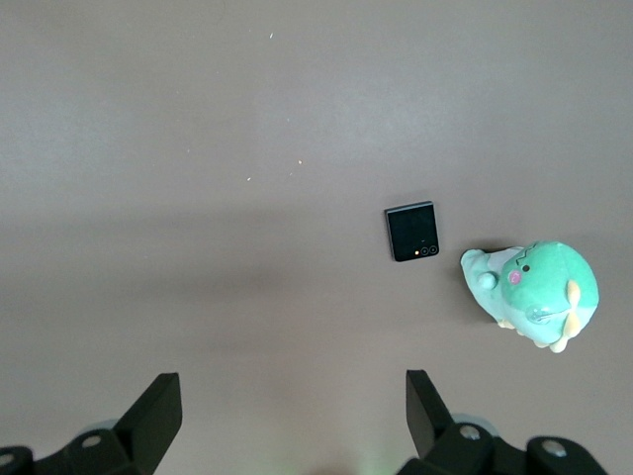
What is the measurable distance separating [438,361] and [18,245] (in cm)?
70.1

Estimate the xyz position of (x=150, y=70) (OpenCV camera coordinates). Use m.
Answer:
(-0.241, -0.241, 0.545)

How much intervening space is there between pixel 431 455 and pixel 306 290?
51.8 centimetres

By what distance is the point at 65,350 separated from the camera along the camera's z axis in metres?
0.632

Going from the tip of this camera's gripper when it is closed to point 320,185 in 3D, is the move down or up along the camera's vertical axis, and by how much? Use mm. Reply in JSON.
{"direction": "up", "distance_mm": 140}

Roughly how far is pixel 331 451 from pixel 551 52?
723mm

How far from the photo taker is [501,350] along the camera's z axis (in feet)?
2.078

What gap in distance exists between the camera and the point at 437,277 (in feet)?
1.995

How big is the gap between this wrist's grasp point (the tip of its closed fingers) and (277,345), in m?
0.485

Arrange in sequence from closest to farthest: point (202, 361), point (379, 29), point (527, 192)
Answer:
point (379, 29), point (527, 192), point (202, 361)

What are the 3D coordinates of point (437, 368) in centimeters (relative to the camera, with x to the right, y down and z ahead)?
(19.9, 21.7, 64.0)

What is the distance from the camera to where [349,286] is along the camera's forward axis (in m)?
0.611

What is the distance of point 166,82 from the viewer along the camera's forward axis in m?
0.548

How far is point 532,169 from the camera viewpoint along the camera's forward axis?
57.4 centimetres

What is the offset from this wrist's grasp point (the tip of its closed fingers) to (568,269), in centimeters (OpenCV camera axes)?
(29.2, -2.5, 26.5)

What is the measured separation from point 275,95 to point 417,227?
0.286 metres

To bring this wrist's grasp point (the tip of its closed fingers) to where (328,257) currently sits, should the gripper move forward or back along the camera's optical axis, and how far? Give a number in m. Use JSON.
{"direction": "forward", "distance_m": 0.438}

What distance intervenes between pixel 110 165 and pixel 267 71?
27.4 cm

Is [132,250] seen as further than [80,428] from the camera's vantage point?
No

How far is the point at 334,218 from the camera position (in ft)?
1.932

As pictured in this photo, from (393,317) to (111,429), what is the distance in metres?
0.542

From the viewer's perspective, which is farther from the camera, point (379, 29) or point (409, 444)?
point (409, 444)

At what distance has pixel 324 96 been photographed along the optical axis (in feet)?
1.813

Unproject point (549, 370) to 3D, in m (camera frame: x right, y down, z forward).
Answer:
(0.390, 0.222, 0.641)

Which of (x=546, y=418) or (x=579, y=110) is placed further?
(x=546, y=418)

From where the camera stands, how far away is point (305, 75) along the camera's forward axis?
0.547m

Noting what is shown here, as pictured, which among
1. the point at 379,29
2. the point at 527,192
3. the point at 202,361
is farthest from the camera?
the point at 202,361
